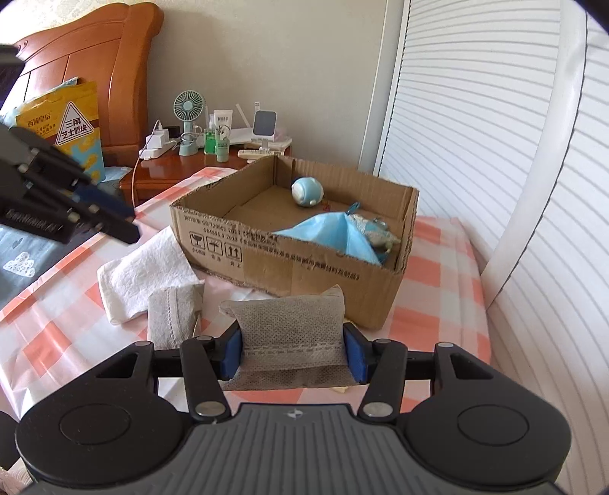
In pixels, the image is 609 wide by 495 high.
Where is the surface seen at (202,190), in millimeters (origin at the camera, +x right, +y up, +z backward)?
(-116, 86, -328)

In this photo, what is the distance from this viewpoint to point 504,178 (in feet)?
1.191

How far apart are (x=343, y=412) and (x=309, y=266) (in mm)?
196

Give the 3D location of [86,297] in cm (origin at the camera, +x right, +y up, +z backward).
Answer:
(-24.8, -4.3, -26.6)

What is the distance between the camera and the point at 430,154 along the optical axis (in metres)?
0.621

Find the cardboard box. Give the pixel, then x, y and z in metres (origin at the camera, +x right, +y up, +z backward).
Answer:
[305,255], at (0.007, 0.004, -0.249)

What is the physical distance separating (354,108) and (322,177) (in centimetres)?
64.1

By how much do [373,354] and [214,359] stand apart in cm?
5.8

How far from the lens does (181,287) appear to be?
0.274m

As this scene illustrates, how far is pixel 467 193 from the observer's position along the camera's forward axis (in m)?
0.474

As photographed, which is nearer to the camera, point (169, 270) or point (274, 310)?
point (274, 310)

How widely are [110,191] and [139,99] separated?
33.1 cm

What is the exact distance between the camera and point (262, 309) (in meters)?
0.140

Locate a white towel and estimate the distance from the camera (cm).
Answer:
(141, 270), 28.8 cm

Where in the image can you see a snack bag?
(61, 130)

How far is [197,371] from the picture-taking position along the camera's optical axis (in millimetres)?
78

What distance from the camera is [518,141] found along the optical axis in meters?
0.317

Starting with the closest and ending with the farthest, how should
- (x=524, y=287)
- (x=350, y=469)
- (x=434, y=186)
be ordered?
1. (x=350, y=469)
2. (x=524, y=287)
3. (x=434, y=186)

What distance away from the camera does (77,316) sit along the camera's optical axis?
242mm

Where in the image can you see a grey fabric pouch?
(291,335)

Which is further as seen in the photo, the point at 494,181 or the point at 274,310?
the point at 494,181
